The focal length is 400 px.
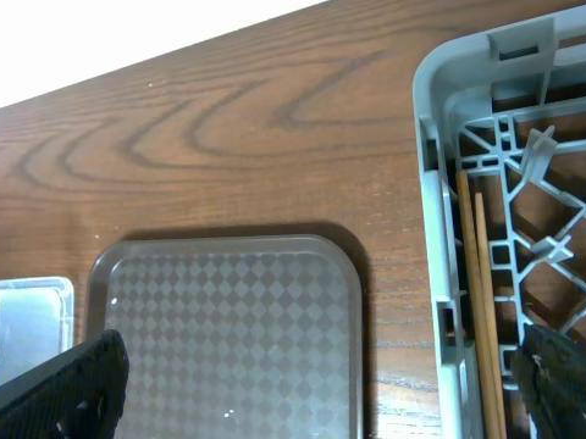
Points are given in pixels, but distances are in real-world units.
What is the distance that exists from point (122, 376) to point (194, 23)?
15.23 inches

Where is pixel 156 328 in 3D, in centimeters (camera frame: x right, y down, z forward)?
(-13.3, 10.7, 39.7)

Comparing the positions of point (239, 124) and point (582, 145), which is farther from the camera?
point (239, 124)

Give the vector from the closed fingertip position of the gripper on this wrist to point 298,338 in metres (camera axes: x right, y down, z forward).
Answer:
(0.000, 0.063, 0.232)

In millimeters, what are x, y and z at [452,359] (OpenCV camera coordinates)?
(77, 68, 188)

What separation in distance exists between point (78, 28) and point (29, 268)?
293mm

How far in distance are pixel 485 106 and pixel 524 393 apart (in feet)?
0.722

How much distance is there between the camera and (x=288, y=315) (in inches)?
13.13

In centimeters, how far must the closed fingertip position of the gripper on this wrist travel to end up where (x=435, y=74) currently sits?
17.6

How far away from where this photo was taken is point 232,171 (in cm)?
38.5

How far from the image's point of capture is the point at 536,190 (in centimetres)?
26.0

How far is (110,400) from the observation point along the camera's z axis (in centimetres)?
9.2

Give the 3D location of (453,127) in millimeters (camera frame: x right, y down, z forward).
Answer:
(109, -63, 263)

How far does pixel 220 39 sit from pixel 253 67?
0.190 ft

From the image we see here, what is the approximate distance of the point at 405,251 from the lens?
0.298 metres

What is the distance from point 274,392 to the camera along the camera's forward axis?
330 mm

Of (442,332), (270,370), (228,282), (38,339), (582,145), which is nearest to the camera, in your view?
(442,332)

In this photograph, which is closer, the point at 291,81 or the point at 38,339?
the point at 291,81

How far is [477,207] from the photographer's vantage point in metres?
0.261

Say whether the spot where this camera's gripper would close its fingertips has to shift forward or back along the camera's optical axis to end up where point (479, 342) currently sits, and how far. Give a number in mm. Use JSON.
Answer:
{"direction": "forward", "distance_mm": 151}

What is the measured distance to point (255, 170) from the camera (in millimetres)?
373

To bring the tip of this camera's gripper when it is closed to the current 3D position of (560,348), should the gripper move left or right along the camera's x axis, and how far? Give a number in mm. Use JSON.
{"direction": "right", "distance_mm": 47}

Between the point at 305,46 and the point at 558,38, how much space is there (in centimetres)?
22.6

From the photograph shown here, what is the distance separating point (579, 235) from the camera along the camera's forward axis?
0.245 metres

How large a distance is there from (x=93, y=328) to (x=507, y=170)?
420 millimetres

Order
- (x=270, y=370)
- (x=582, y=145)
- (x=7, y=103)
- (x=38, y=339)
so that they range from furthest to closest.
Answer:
(x=7, y=103)
(x=38, y=339)
(x=270, y=370)
(x=582, y=145)

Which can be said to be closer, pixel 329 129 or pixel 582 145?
pixel 582 145
